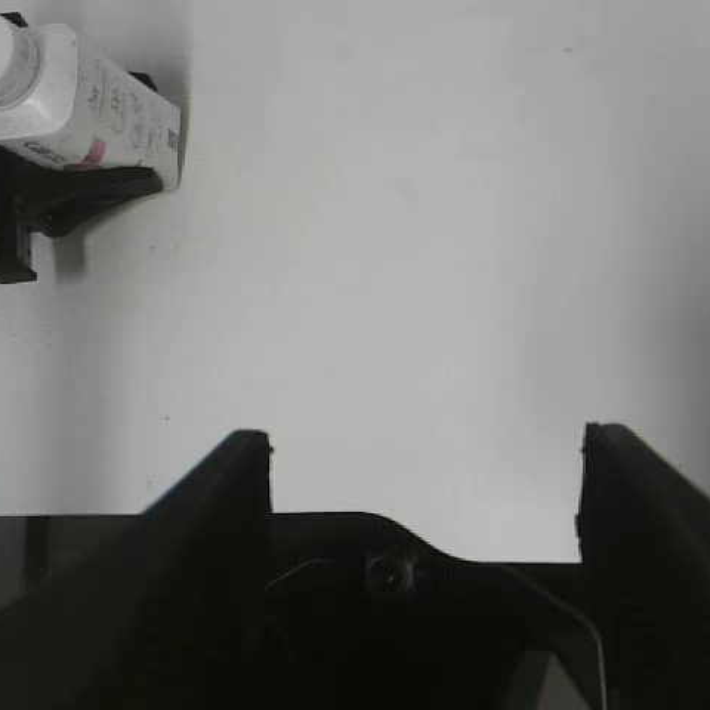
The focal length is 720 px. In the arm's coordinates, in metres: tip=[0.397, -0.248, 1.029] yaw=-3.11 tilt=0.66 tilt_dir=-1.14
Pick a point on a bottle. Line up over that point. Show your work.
Bottle: at (85, 102)
Where the gripper would land: (564, 461)
Offset right in the image ~ -0.219 m
Offset up in the image ~ 0.179 m
Image right, in the arm's axes = (cos(yaw), sin(yaw)) = (cos(-3.11), sin(-3.11)) = (-1.000, -0.032)
Image up, in the arm's axes = (-sin(yaw), cos(yaw)) = (0.032, -1.000)
Move = offset right * image right + offset up * image up = -0.219 * (-1.000, -0.032) + 0.179 * (0.032, -1.000) = (0.225, -0.172) m
Goal = tip + move = (0.397, -0.248) + (0.225, -0.172) = (0.622, -0.420) m
Length of the move = sqrt(0.225**2 + (-0.172)**2) = 0.283 m
Already lined up (within 0.02 m)? 0.283 >= 0.02, so no
